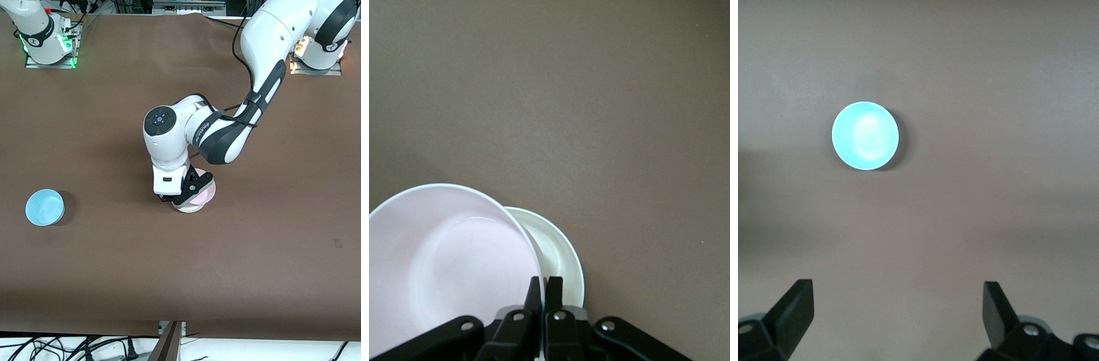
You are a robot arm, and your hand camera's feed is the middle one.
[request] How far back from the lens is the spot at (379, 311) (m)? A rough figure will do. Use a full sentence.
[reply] The spot at (379, 311) has a depth from the camera of 0.17 m.
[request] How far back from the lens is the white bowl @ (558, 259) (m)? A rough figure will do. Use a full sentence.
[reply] The white bowl @ (558, 259) has a depth from the camera of 0.24 m.
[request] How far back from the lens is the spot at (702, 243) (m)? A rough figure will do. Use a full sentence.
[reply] The spot at (702, 243) has a depth from the camera of 0.25 m.
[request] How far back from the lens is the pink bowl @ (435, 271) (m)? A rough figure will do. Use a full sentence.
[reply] The pink bowl @ (435, 271) has a depth from the camera of 0.19 m.
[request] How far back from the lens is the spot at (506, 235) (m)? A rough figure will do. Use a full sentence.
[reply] The spot at (506, 235) has a depth from the camera of 0.19 m.
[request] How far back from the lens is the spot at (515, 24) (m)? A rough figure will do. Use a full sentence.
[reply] The spot at (515, 24) has a depth from the camera of 0.28 m.
